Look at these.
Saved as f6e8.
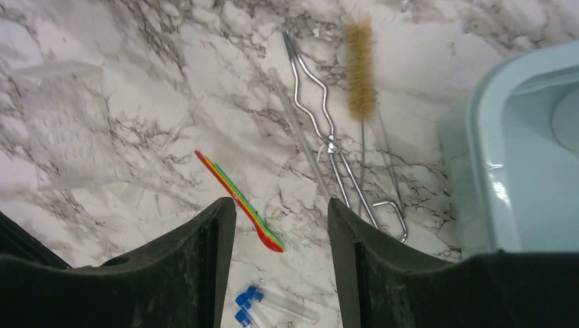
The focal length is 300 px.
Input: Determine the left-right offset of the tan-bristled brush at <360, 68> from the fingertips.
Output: Right by 2.8 inches.
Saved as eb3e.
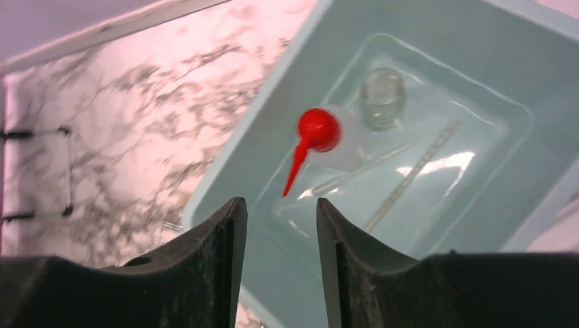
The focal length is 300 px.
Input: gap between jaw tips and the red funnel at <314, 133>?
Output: Approximately 3.4 inches.
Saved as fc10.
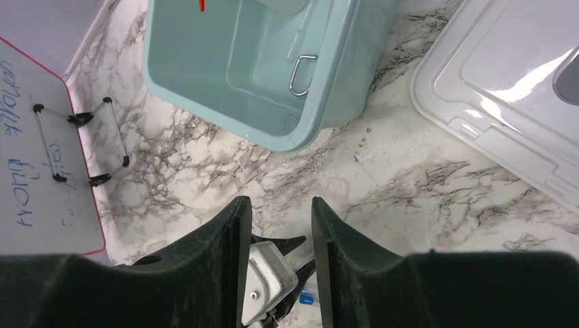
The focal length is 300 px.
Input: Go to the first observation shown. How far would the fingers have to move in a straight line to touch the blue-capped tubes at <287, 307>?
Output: Approximately 9.2 inches.
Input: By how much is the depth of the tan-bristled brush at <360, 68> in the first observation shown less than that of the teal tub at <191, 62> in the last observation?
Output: 1.8 inches.
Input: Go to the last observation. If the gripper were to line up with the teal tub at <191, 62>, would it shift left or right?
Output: Left.
